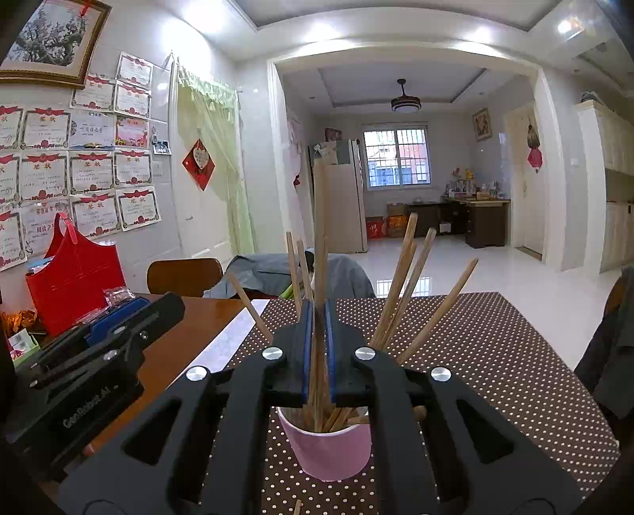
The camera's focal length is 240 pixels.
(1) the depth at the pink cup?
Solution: Its depth is about 0.14 meters.
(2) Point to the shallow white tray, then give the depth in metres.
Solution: I can't tell, because I don't see any shallow white tray.
